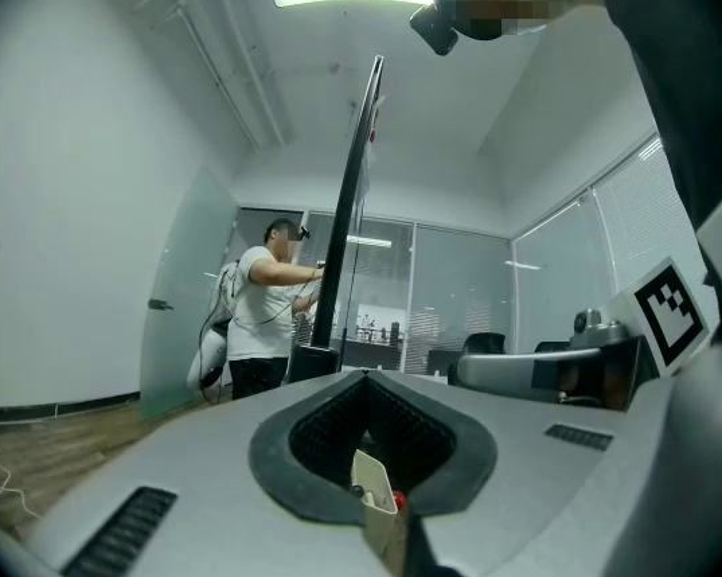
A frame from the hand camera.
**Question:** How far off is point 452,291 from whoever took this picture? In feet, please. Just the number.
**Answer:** 6.8

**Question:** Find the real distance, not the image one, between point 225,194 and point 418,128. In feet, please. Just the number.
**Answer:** 9.1

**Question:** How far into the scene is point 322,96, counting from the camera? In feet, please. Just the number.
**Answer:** 6.4

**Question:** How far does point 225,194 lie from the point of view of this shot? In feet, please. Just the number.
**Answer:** 7.3

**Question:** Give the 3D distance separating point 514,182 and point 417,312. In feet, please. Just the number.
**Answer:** 7.3

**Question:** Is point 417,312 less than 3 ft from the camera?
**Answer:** no

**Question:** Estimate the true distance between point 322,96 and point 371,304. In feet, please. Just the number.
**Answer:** 8.9

